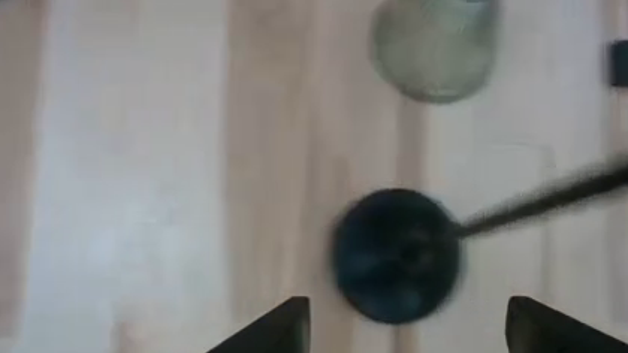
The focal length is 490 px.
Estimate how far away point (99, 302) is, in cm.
23.8
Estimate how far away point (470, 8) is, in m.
0.221
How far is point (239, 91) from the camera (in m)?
0.258
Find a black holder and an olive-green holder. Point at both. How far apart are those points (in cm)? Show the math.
Black holder: pixel (396, 256), depth ≈ 25.3 cm
Olive-green holder: pixel (438, 42), depth ≈ 24.5 cm
Offset in the image plane ≈ 11.1 cm
Depth offset = 25.3 − 24.5 = 0.8 cm
Straight-line distance = √(offset in the image plane² + depth offset²) = √(11.1² + 0.8²) = 11.1 cm
